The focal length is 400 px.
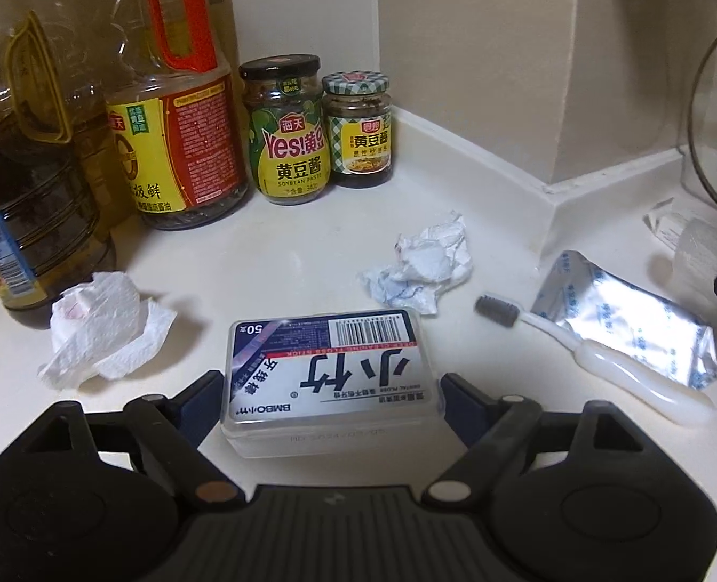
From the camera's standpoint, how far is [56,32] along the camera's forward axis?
198mm

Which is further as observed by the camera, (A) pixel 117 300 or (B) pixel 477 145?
(B) pixel 477 145

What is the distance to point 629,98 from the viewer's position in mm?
236

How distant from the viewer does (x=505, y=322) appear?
0.228m

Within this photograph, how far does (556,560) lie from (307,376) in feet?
0.363

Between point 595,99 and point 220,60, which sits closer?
point 595,99

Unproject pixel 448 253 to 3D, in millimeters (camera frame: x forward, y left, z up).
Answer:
(237, -55, 23)

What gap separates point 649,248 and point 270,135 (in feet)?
1.127

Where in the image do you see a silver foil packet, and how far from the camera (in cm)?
[627, 325], 20.1 cm

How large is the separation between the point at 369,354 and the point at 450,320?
3.98 inches

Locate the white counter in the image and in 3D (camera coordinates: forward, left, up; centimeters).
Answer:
(290, 259), at (28.0, 4.8, 2.3)

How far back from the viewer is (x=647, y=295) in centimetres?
20.1

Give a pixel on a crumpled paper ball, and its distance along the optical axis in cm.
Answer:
(424, 263), 22.1 cm

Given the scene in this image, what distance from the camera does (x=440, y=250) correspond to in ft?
0.744

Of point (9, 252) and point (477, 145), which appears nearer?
point (9, 252)

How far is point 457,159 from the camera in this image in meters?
0.302

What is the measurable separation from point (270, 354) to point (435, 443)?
0.296 ft

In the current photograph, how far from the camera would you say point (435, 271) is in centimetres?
22.2

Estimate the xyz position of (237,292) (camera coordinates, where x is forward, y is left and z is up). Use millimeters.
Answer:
(254, 80, -1)

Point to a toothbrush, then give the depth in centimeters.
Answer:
[595, 354], 19.9 centimeters

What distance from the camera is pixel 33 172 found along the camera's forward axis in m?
0.174

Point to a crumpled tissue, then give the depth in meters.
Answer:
(101, 325), 0.171 meters

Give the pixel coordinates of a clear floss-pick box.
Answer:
(328,370)
